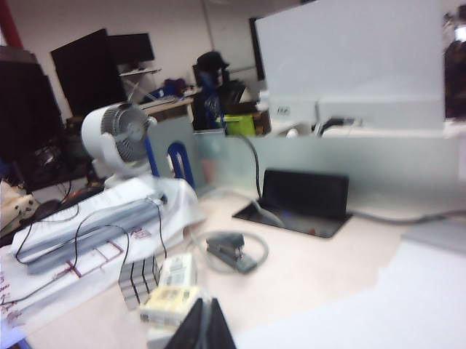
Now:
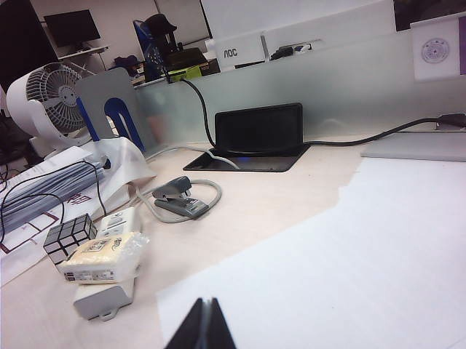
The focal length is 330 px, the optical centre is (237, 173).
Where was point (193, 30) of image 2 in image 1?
[241, 60]
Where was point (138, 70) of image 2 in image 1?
[185, 94]
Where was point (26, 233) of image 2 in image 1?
[95, 259]
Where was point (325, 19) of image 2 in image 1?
[378, 100]
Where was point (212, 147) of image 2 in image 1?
[258, 196]
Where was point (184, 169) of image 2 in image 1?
[232, 216]
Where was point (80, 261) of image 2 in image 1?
[155, 307]
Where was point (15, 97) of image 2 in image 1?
[91, 129]
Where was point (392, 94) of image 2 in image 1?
[434, 184]
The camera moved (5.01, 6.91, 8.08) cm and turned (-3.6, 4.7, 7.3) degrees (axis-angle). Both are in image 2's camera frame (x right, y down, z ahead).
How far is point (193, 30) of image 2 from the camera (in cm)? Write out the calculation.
Match in image 1: (241, 60)
Lens distortion: small
With the camera's turn undone = (241, 60) rotated by (3.6, -4.7, -7.3) degrees = (198, 38)
Disparity in y = 38 − 30 = 8 px, too small to triangulate
Depth by eye ≈ 459.9 cm
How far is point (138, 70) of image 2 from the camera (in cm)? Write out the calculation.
Match in image 1: (185, 94)
Lens distortion: small
With the camera's turn undone = (185, 94) rotated by (3.6, -4.7, -7.3) degrees = (144, 79)
Disparity in y = 79 − 70 = 9 px, too small to triangulate
Depth by eye ≈ 399.5 cm
